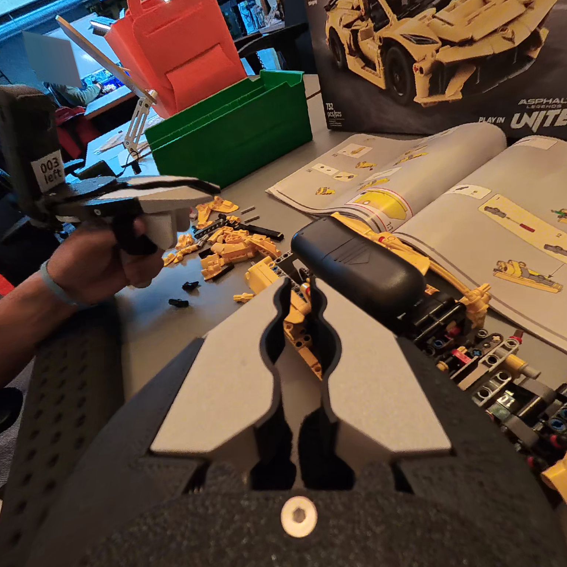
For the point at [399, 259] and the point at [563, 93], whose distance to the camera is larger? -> the point at [563, 93]
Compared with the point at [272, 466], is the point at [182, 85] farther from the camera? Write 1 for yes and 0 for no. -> 1
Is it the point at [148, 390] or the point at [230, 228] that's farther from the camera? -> The point at [230, 228] sits farther back.
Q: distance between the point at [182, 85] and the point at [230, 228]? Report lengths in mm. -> approx 746 mm
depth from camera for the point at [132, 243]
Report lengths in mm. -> Depth: 313 mm.
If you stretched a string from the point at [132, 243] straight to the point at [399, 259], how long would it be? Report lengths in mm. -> It's about 262 mm.
